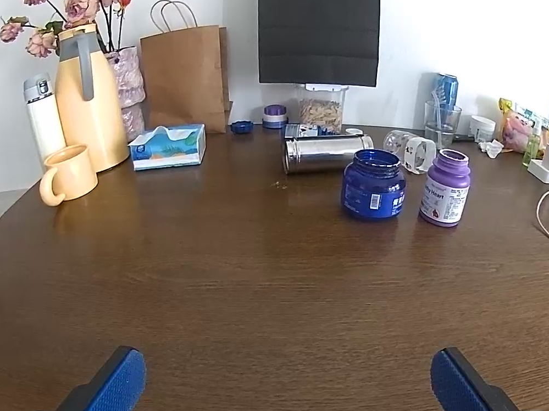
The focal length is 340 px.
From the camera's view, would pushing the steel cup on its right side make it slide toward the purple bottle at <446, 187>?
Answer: no
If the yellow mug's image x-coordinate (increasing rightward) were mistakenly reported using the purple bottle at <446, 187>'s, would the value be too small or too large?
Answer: too large
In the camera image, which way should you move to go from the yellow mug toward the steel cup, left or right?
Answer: right
